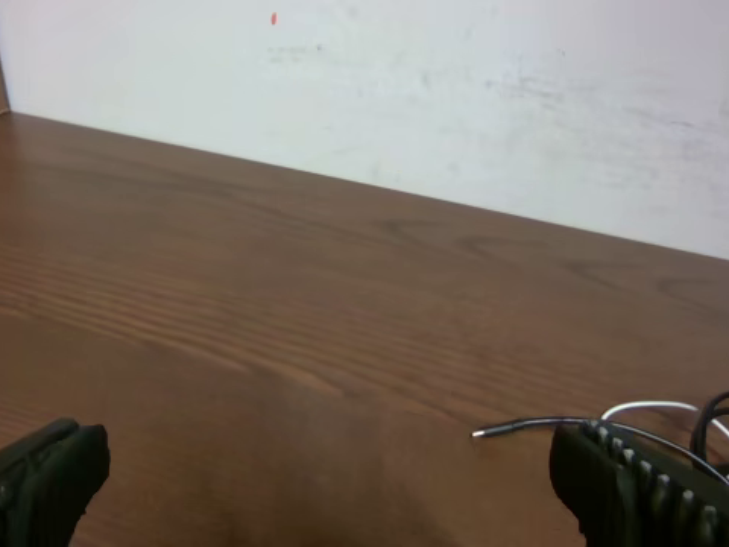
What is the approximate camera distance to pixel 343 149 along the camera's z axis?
59.9 centimetres

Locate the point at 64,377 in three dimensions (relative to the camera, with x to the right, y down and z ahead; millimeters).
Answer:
(-184, 64, 289)

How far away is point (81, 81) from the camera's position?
594mm

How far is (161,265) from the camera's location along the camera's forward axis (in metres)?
0.401

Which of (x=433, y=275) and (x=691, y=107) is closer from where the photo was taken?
(x=433, y=275)

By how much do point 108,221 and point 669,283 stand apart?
56.8 centimetres

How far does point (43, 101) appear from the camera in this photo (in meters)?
0.613

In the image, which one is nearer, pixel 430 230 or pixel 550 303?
pixel 550 303

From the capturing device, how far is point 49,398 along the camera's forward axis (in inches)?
10.81

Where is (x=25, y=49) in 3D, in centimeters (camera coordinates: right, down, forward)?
(-42.3, -27.9, 58.2)

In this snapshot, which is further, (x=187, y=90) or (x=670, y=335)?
(x=187, y=90)

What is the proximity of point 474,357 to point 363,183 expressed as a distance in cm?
31.0

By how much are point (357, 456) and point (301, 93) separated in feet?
1.416

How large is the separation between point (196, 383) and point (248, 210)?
0.795 ft

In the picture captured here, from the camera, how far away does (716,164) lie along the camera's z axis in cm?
55.8

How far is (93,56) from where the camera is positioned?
0.577 meters

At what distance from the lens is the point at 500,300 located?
17.73 inches

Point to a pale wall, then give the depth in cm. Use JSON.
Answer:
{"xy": [453, 91], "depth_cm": 55.0}
